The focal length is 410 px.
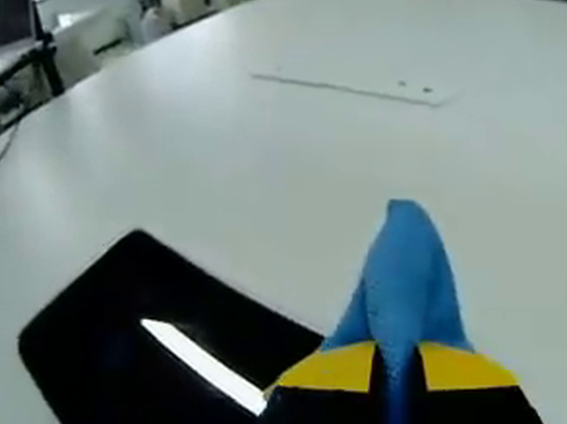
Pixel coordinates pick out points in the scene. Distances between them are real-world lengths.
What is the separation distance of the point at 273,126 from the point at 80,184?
0.24 m

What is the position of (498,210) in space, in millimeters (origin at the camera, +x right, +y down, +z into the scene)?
(159, 1, 278)

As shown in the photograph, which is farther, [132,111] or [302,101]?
[132,111]

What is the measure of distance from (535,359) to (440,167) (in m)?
0.19

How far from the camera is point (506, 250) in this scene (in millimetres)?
248

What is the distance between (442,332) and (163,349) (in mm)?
191

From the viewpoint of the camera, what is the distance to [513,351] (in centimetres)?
19.5

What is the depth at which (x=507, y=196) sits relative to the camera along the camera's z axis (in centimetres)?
28.5

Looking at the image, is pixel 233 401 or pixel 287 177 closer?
pixel 233 401

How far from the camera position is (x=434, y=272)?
0.404 feet

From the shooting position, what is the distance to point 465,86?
43.4cm

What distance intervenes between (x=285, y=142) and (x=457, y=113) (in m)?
0.18

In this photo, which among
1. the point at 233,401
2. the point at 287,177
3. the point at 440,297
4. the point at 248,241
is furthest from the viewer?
the point at 287,177

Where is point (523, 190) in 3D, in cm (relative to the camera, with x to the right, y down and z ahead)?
(18.8, -1.4, 28.5)

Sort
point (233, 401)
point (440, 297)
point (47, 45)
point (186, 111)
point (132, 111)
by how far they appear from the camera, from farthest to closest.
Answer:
point (47, 45) > point (132, 111) > point (186, 111) > point (233, 401) > point (440, 297)

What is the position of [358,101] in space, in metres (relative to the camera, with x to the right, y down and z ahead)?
(0.084, -0.126, 0.450)

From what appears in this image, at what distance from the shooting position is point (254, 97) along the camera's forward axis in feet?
1.69

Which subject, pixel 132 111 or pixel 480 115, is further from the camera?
pixel 132 111

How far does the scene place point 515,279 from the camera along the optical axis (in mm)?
229

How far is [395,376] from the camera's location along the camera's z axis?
0.10 metres

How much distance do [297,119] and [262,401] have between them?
0.32 metres

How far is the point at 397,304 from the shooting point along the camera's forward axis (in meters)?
0.12

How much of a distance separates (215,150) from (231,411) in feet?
0.94
